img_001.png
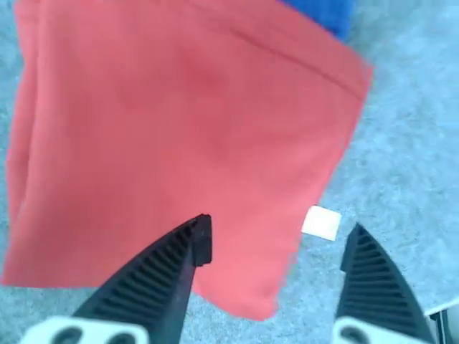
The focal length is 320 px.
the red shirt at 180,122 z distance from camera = 19 centimetres
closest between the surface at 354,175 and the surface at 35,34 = the surface at 35,34
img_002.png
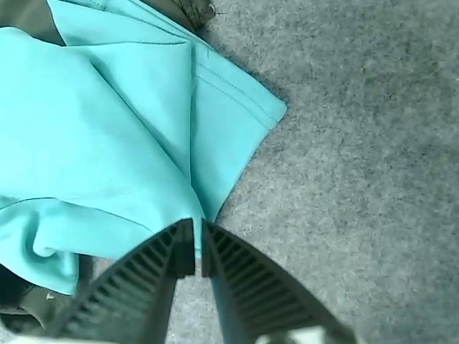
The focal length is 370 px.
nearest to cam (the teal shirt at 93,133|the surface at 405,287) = the teal shirt at 93,133
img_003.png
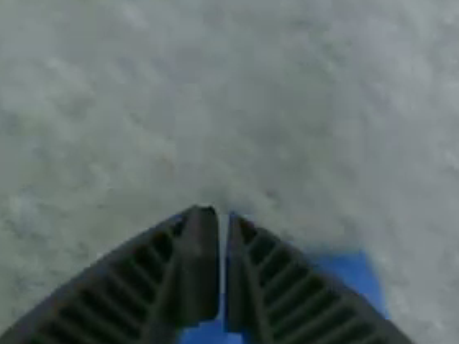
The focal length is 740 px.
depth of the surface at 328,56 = 37 centimetres
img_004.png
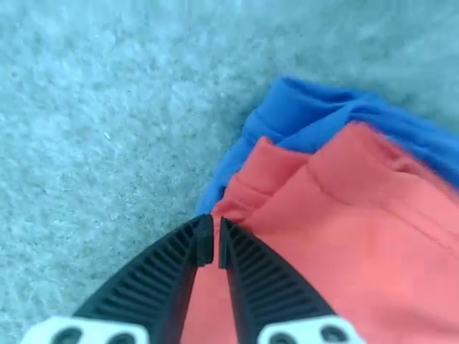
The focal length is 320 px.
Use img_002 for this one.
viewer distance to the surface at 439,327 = 27 centimetres
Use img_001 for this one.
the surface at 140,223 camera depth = 19 centimetres
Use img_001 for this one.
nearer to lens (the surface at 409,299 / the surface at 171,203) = the surface at 409,299
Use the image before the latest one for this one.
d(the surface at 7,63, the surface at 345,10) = 17 centimetres
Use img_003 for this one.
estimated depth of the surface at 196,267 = 12 centimetres
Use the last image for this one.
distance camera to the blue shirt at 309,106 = 14 centimetres
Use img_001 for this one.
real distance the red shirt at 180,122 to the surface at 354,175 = 14 centimetres
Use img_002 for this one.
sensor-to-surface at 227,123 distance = 21 centimetres
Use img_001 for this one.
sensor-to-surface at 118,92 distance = 18 centimetres
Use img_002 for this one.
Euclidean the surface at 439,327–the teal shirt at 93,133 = 26 centimetres
